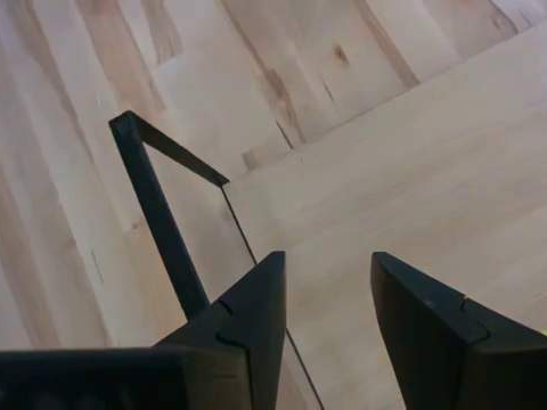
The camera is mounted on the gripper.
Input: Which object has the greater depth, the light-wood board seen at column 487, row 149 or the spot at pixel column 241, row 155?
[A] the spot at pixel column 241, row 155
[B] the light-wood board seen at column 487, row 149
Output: A
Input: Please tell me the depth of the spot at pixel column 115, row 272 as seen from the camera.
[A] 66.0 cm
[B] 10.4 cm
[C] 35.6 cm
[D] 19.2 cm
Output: C
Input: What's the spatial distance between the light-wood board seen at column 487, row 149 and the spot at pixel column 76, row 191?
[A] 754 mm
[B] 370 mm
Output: B
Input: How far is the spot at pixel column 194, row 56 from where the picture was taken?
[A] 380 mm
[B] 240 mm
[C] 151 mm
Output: A
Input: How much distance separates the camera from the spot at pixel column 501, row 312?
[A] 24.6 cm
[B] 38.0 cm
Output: A
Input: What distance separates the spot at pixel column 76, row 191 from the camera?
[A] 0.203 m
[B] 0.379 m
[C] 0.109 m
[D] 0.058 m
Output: B
